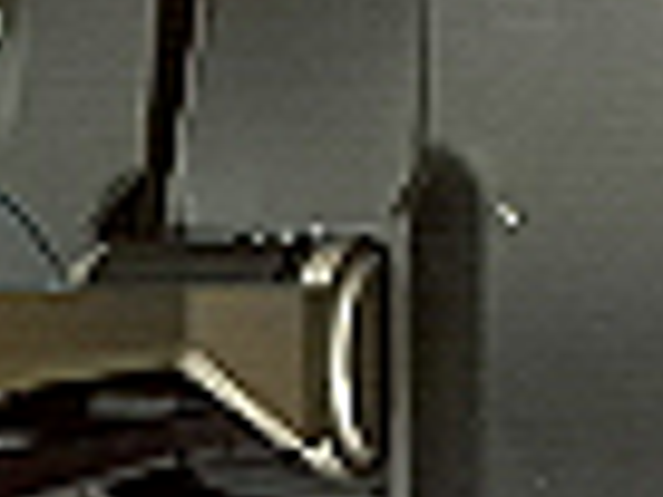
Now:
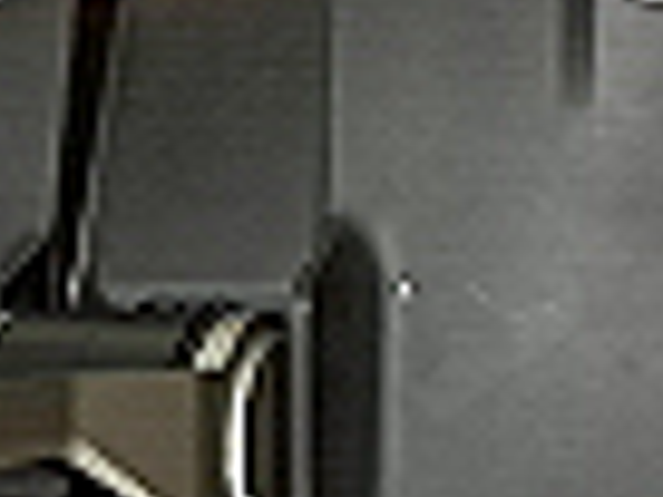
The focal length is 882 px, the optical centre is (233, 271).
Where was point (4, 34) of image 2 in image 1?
out of view
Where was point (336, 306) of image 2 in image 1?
[434, 229]
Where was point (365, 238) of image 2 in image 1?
[463, 166]
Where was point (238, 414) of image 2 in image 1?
[341, 334]
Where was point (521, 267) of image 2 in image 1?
[629, 187]
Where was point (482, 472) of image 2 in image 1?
[587, 393]
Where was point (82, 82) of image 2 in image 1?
[174, 20]
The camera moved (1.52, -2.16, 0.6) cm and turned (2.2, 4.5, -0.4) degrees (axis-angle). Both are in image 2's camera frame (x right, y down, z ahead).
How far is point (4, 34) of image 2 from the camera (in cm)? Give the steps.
Match in image 1: out of view, so can't triangulate
Estimated depth ≈ 62.6 cm
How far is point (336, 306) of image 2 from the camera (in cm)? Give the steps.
Match in image 1: (434, 229)
Lens distortion: small
Corrected for the turn = (434, 229) rotated by (-2.2, -4.5, 0.4) degrees = (362, 264)
Shift in y = 264 - 306 = -42 px
Pixels from centre = 264 - 271 = -7 px
Depth = (focal length · move down - pixels from centre · move ahead) / shift = (882 · (-2.16) - (-7) · 0.6) / (-42) = (-1905.12 - (-4.2)) / (-42) = -1900.92 / (-42) = 45.3 cm
